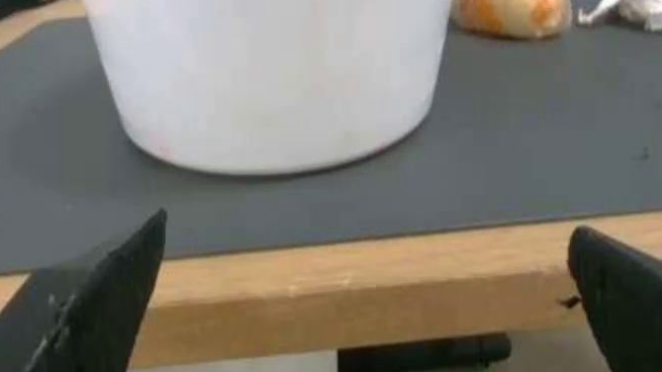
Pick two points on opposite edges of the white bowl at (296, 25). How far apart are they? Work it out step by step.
True size ~ 17.5 cm
Endpoints: (93, 31), (445, 22)
Size in the image = sqrt((445 - 93)**2 + (31 - 22)**2) = 352 px
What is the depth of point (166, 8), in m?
0.207
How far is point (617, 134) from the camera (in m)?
0.268
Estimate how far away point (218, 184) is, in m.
0.243
